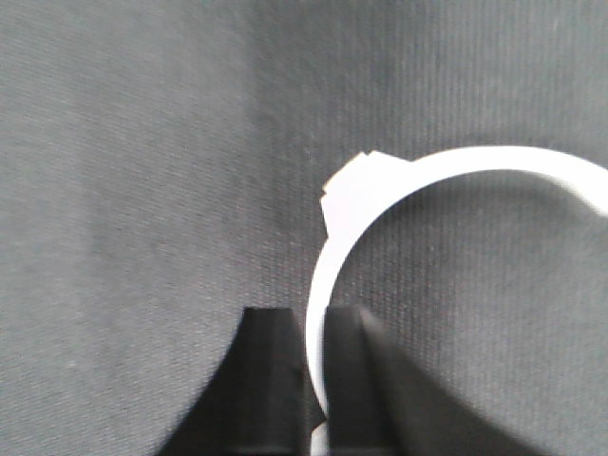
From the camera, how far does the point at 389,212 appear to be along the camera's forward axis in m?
0.17

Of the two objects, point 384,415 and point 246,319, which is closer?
point 384,415

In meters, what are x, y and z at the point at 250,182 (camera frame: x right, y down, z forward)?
(-0.019, -0.011, 0.169)

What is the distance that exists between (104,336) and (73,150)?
0.235 ft

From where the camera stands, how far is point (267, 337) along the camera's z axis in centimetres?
9.3

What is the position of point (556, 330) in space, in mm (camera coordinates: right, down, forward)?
(88, 41, 165)

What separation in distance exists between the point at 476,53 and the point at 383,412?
126 mm

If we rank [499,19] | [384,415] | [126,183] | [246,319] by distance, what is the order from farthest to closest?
[126,183], [499,19], [246,319], [384,415]

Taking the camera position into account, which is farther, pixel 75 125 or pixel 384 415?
pixel 75 125

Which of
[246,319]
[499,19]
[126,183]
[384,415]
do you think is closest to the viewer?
[384,415]

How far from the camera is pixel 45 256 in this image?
0.18 metres

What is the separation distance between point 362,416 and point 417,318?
102mm

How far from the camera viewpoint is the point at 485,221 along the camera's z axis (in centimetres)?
16.2

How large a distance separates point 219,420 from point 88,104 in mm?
139

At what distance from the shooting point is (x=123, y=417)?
0.19 m

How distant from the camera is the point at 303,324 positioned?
16.9 centimetres

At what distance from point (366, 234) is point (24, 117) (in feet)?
0.43

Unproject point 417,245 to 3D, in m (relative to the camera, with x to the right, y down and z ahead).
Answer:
(0.040, 0.012, 0.166)

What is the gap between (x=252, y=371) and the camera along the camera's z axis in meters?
0.08

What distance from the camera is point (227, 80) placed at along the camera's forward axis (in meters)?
0.17

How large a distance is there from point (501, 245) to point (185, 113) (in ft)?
0.39

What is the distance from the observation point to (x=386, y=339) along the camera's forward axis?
9.4cm

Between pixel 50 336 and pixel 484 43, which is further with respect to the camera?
pixel 50 336
